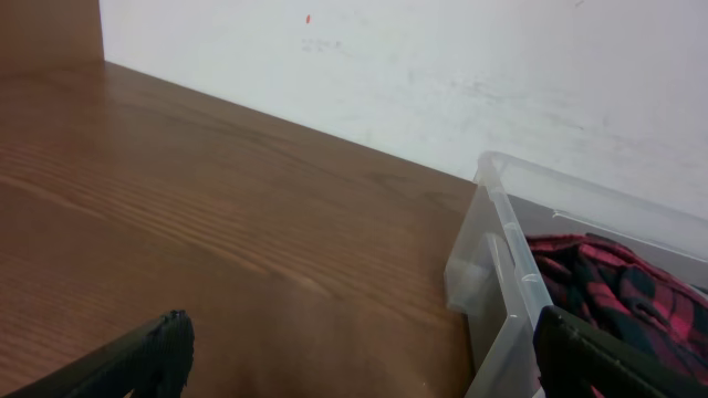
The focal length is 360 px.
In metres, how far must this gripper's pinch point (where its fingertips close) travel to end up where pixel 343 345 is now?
0.21

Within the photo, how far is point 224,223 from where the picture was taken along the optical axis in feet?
1.20

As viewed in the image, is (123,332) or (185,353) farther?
(123,332)

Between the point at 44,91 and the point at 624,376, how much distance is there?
26.03 inches

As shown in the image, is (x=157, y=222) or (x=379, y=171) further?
(x=379, y=171)

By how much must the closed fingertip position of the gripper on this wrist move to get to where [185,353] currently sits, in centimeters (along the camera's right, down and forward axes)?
(-4.5, 0.8, 0.1)

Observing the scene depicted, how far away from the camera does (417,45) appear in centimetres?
52.6

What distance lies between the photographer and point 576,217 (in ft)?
1.20

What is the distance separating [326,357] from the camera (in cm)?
27.2

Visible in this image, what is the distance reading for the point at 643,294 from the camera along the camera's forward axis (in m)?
0.26

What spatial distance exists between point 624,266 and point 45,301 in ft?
1.43

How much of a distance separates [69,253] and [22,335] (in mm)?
75

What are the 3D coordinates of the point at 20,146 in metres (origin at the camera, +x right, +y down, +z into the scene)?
(-0.359, -0.057, 0.380)

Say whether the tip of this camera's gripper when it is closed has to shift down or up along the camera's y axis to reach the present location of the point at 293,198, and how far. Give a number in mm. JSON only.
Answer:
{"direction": "up", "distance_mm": 35}

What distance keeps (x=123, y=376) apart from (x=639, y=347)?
0.26m

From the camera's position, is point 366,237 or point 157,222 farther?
point 366,237

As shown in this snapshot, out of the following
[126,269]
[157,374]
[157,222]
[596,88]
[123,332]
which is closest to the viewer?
[157,374]

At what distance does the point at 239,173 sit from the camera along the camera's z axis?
0.45 m

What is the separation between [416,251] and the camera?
1.354ft

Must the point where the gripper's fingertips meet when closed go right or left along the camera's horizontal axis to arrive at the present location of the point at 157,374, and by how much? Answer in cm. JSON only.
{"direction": "left", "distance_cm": 4.6}

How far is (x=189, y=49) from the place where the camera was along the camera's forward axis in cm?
59.4

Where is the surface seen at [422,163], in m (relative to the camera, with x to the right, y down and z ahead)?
(0.112, -0.063, 0.616)

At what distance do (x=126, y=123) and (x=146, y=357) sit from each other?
49.3cm

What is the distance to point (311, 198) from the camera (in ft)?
1.46

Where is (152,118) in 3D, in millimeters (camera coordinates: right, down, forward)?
(-288, -114, 502)

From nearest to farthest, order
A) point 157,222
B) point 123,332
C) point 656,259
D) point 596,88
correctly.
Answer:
point 123,332 → point 157,222 → point 656,259 → point 596,88

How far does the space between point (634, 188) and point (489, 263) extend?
0.45 meters
